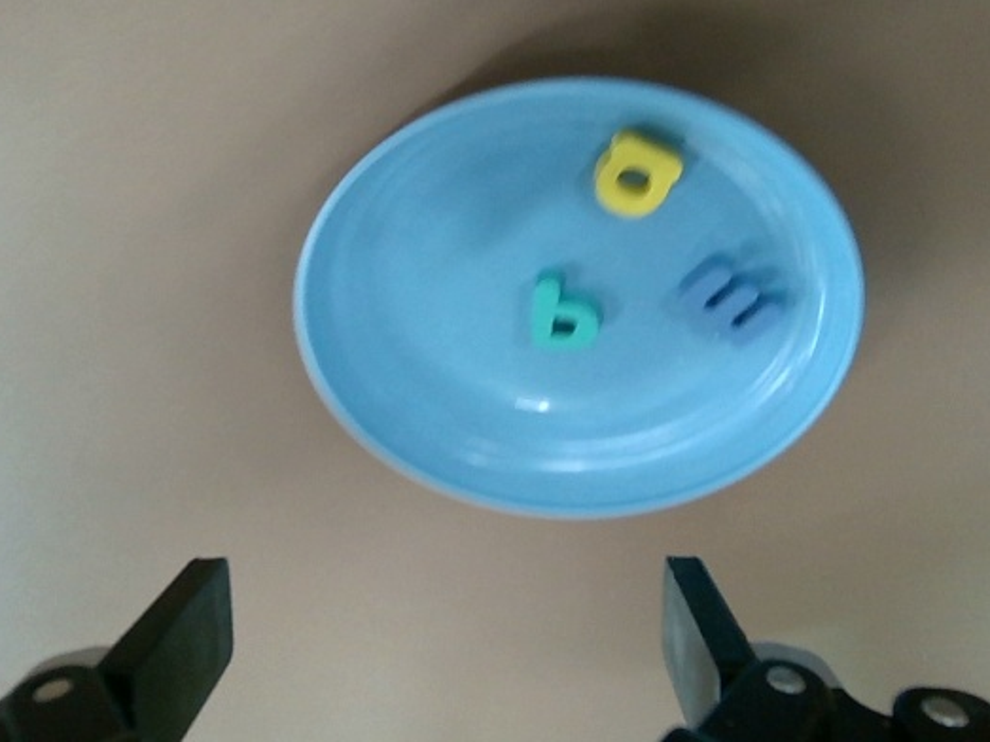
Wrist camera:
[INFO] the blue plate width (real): 189 millimetres
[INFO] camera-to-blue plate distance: 293 millimetres
